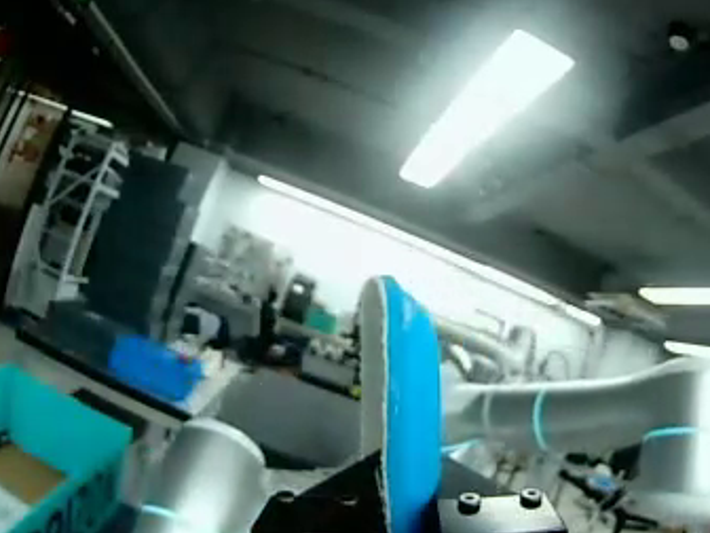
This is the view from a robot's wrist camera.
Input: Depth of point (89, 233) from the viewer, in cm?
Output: About 397.8 cm.
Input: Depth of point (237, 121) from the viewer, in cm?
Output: About 466.5 cm.
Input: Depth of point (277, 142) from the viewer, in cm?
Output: About 466.6 cm.
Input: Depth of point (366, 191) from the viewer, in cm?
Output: About 461.8 cm.
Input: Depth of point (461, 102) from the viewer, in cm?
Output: About 215.8 cm.
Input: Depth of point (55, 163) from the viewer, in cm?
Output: About 396.2 cm.
